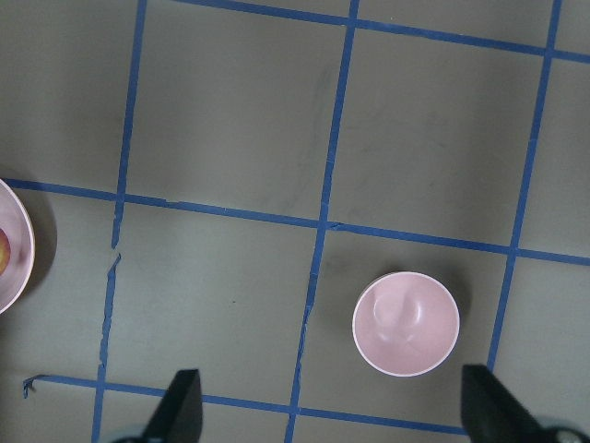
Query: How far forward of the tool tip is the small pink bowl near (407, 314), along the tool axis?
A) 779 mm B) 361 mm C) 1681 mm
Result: B
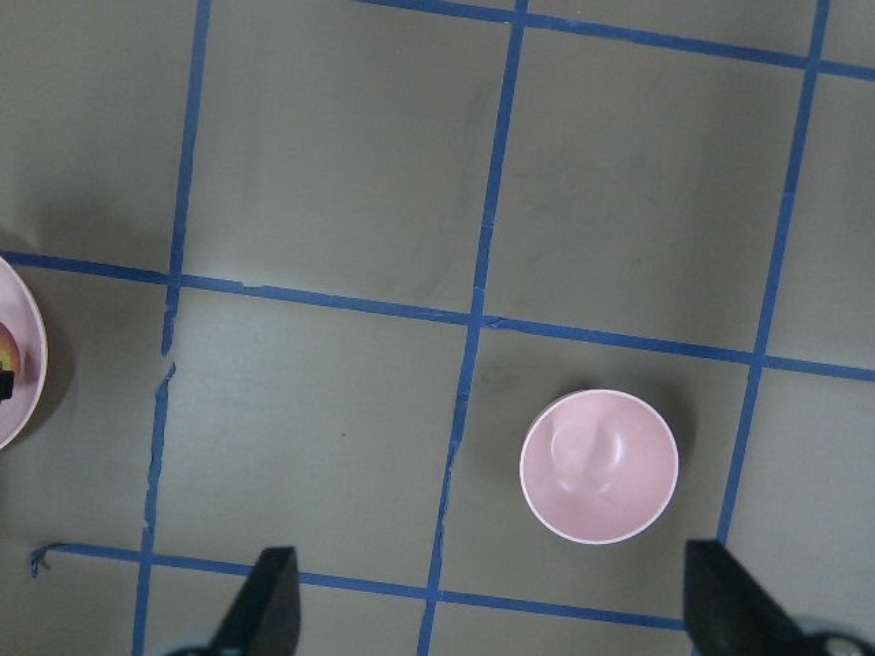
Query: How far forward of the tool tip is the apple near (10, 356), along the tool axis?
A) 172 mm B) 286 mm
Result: B
